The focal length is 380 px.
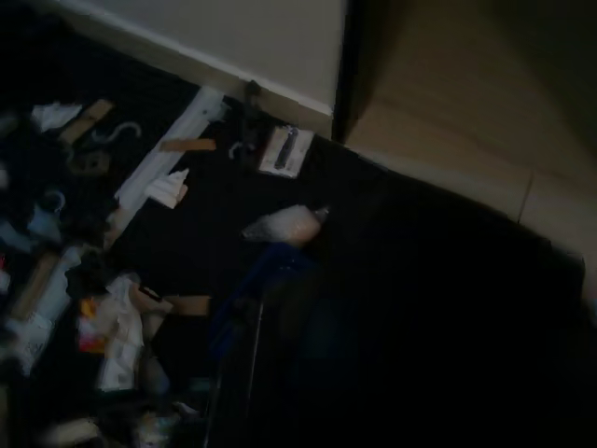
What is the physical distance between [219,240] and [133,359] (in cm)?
21.5

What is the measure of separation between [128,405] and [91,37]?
72.5 centimetres

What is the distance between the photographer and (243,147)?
675 millimetres

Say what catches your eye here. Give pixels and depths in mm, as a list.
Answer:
- handle (270, 266): 591 mm

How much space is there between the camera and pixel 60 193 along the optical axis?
2.154 ft

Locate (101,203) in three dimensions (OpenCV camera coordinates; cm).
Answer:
(-34.2, -3.0, 65.0)

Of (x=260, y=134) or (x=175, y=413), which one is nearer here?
(x=175, y=413)

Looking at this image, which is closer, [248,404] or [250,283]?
[248,404]

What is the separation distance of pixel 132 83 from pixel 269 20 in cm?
34.6

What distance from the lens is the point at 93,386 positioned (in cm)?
54.5

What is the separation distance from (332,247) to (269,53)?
0.336 m

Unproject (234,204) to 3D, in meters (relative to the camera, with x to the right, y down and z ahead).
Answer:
(-0.112, -0.027, 0.653)

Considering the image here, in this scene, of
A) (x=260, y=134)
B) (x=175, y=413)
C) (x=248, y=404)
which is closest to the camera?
(x=248, y=404)

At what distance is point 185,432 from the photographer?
51.9cm

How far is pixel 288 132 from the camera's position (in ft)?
2.280

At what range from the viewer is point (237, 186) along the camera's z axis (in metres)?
0.667

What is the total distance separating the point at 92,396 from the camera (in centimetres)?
53.9

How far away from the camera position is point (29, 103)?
2.390 feet
